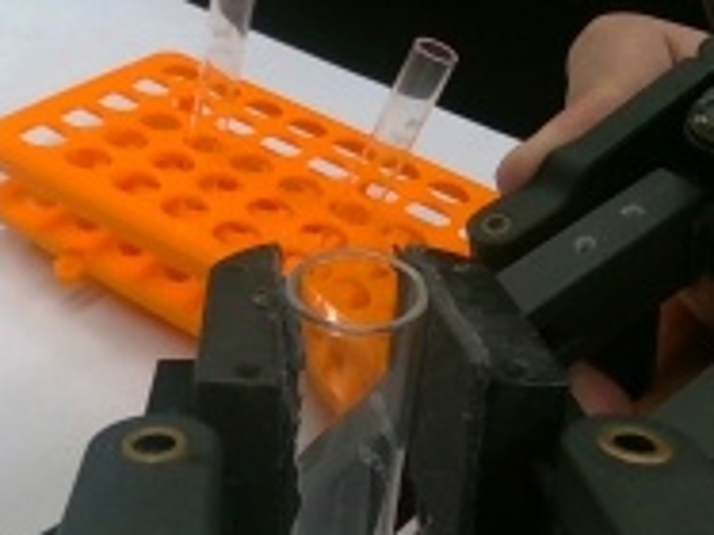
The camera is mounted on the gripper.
In camera coordinates, the spot at (593, 292) has a depth of 14.3 cm.
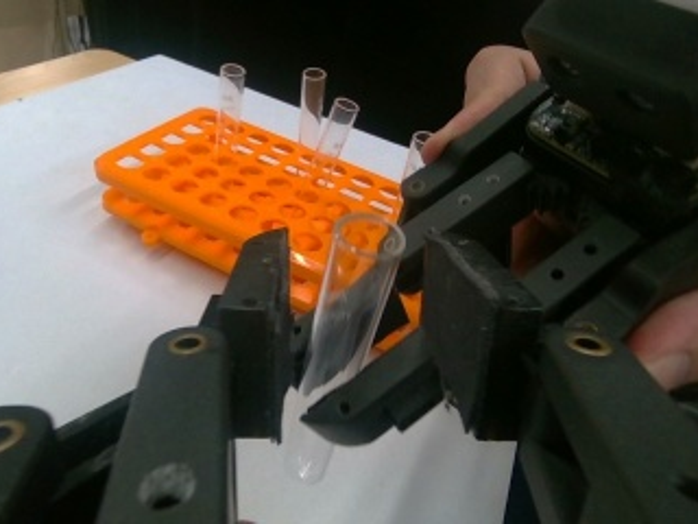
In camera coordinates, the spot at (648, 156) has a depth of 12.9 cm.
